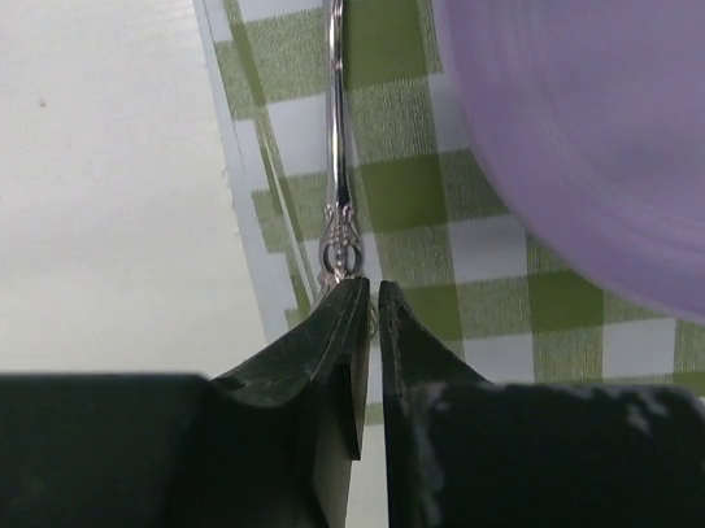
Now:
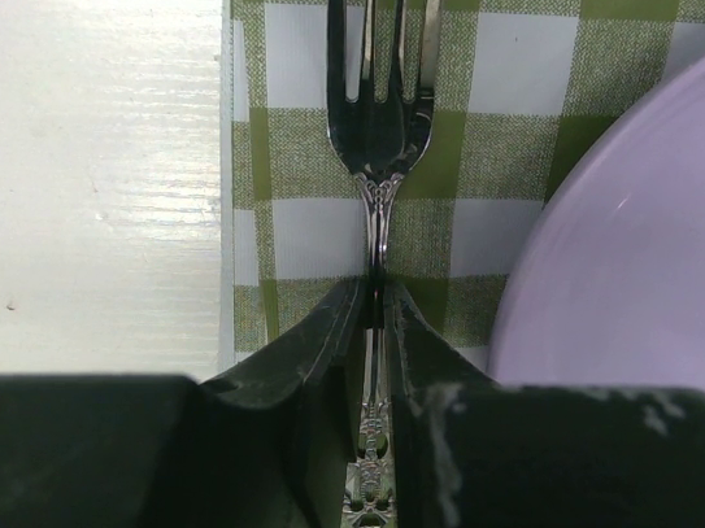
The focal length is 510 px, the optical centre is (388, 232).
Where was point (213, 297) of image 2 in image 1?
[198, 60]
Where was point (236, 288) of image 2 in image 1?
[216, 45]
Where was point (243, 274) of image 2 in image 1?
[217, 27]
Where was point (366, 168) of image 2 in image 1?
moved
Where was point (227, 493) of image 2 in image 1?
on the gripper
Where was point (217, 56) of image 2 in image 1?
out of view
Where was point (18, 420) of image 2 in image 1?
on the gripper
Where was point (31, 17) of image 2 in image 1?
out of view
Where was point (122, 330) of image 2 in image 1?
[132, 111]
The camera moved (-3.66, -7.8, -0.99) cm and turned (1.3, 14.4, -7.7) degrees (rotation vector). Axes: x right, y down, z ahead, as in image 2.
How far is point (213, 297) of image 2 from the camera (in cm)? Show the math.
In image 1: (198, 60)
Lens distortion: small
Corrected for the turn = (198, 60) rotated by (-1.3, -14.4, 7.7) degrees = (65, 15)
Disparity in y = 15 − 297 = -282 px
Pixels from centre = 15 − 232 = -217 px
Depth = (focal length × move down − pixels from centre × move ahead) / disparity = (510 × (-7.8) − (-217) × (-0.99)) / (-282) = (-3978 − 214.83) / (-282) = -4192.83 / (-282) = 14.9 cm
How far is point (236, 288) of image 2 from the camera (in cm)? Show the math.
In image 1: (216, 45)
Lens distortion: small
Corrected for the turn = (216, 45) rotated by (-1.3, -14.4, 7.7) degrees = (90, 3)
Disparity in y = 3 − 288 = -285 px
Pixels from centre = 3 − 232 = -229 px
Depth = (focal length × move down − pixels from centre × move ahead) / disparity = (510 × (-7.8) − (-229) × (-0.99)) / (-285) = (-3978 − 226.71) / (-285) = -4204.71 / (-285) = 14.8 cm
